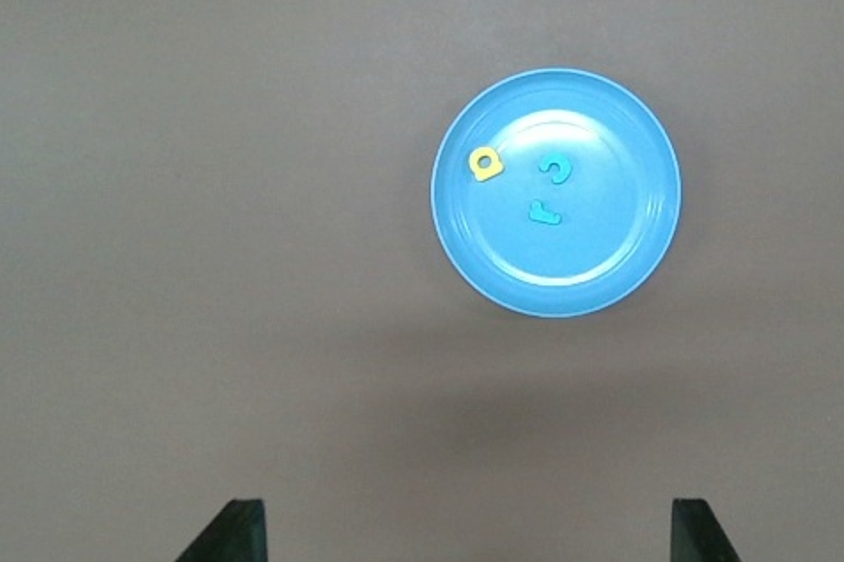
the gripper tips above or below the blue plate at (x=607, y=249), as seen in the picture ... Below.
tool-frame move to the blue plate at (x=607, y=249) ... Right 8.6 centimetres, up 3.1 centimetres, forward 40.6 centimetres.
